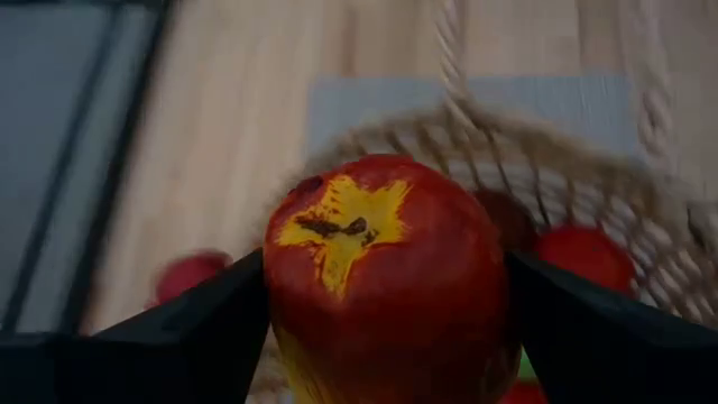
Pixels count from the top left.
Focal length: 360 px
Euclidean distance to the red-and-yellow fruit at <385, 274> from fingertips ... 3.4 centimeters.
